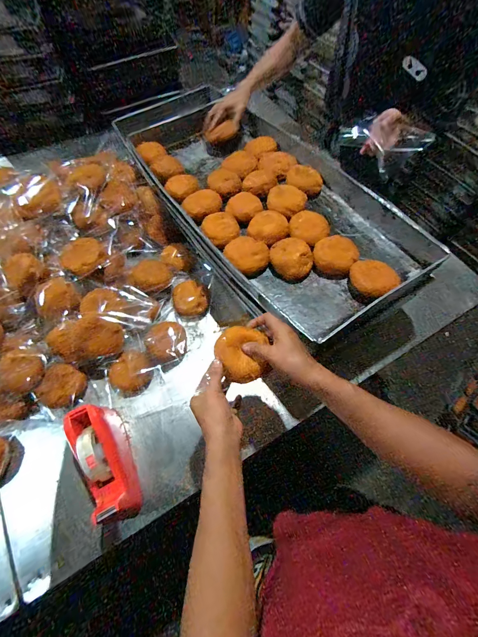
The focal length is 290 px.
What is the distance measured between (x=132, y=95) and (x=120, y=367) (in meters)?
1.186

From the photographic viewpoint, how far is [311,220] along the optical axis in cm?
66.8

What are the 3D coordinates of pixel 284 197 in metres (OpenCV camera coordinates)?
(0.108, -0.290, 0.692)

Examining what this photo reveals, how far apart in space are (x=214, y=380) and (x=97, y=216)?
54.3 cm

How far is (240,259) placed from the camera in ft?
2.013

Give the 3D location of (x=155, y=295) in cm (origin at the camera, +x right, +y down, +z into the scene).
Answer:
(-20.3, -5.7, 70.2)

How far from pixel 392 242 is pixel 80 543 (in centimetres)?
88.1

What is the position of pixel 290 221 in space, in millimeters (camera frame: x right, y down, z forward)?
(122, -229, 681)

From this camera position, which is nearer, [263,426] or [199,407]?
[199,407]

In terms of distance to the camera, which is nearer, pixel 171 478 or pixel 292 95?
pixel 171 478

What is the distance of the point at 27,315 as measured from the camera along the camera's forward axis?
0.658 metres

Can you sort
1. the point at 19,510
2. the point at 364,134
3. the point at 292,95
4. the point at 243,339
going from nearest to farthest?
the point at 243,339, the point at 19,510, the point at 364,134, the point at 292,95

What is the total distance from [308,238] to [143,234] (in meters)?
0.433

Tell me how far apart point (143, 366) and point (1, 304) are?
1.092 ft

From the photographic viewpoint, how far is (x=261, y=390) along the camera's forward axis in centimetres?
65.0

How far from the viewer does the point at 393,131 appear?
644mm

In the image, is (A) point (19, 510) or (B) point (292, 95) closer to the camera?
(A) point (19, 510)

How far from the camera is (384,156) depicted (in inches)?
25.97

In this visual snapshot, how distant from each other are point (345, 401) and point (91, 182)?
75.6 cm

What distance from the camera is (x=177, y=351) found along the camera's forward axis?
67.7 cm

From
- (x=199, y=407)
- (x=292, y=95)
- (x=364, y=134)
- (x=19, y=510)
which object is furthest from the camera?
(x=292, y=95)

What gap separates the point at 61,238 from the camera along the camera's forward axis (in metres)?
0.691

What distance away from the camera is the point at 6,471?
1.871 ft
